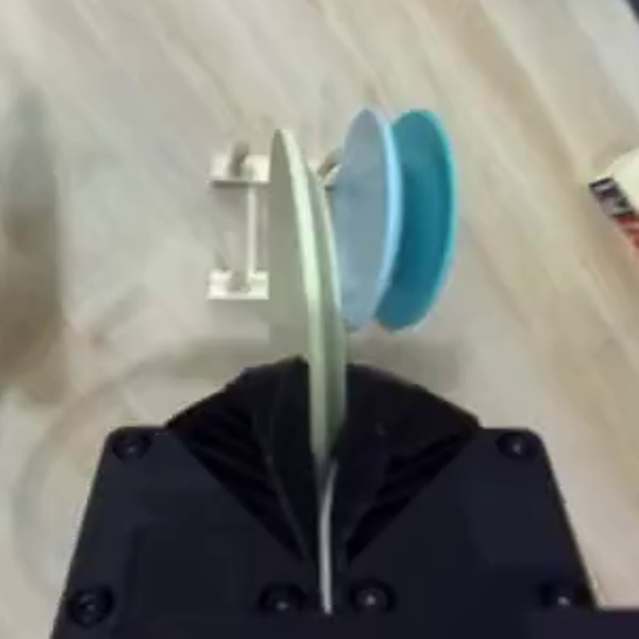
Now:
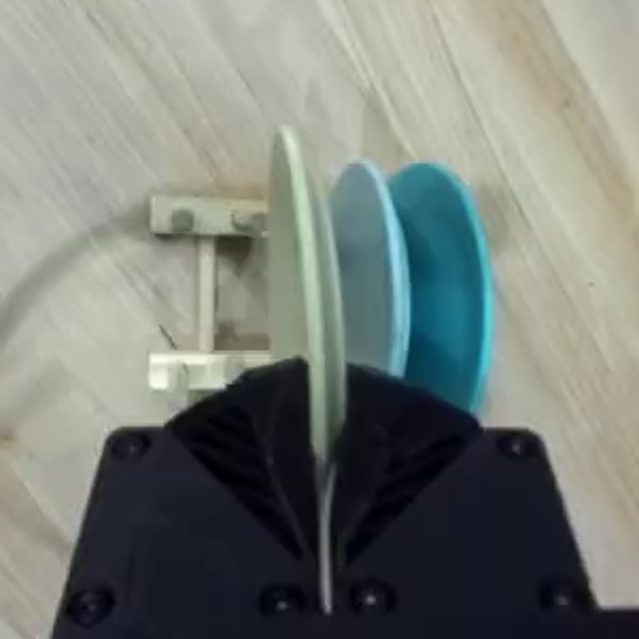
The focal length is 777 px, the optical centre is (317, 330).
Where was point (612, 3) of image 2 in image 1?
[542, 22]
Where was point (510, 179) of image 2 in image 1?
[475, 149]
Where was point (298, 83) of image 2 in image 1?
[315, 80]
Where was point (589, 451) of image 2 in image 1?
[550, 359]
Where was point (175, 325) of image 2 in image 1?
[227, 256]
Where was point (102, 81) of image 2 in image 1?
[176, 78]
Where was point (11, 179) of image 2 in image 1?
[110, 147]
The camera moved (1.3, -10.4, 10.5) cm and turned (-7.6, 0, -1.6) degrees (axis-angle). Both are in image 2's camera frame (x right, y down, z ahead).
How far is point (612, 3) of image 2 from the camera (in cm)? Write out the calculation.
In image 1: (542, 22)
Lens distortion: small
With the camera's turn undone = (542, 22) rotated by (7.6, 0, 1.6) degrees = (567, -98)
Parallax in y = -98 - 3 = -101 px
Pixels from centre = -98 - 330 = -428 px
Depth = (focal length * move down - pixels from centre * move ahead) / parallax = (777 * (-10.4) - (-428) * 10.5) / (-101) = (-8080.8 - (-4494)) / (-101) = -3586.8 / (-101) = 35.5 cm
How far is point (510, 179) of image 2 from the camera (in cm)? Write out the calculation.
In image 1: (475, 149)
Lens distortion: small
With the camera's turn undone = (475, 149) rotated by (7.6, 0, 1.6) degrees = (488, 41)
Parallax in y = 41 - 179 = -138 px
Pixels from centre = 41 - 330 = -289 px
Depth = (focal length * move down - pixels from centre * move ahead) / parallax = (777 * (-10.4) - (-289) * 10.5) / (-138) = (-8080.8 - (-3034.5)) / (-138) = -5046.3 / (-138) = 36.6 cm
